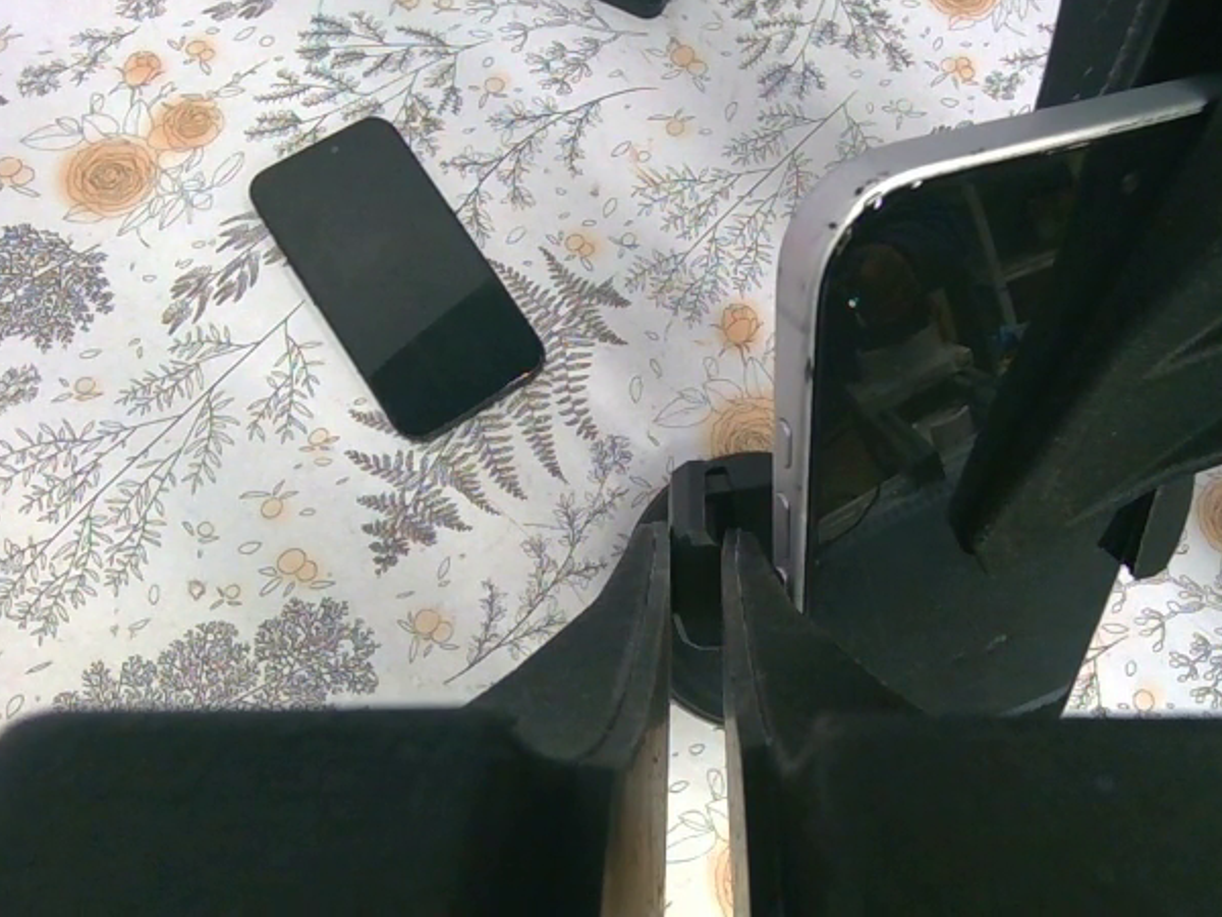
[request] Could a parallel gripper set to 2 inches close around the black phone at pixel 396,274?
[reply] No
[request] Find the distance between the black phone at pixel 396,274 and the camera. Use inches. Leave out the unit.
[reply] 15.0
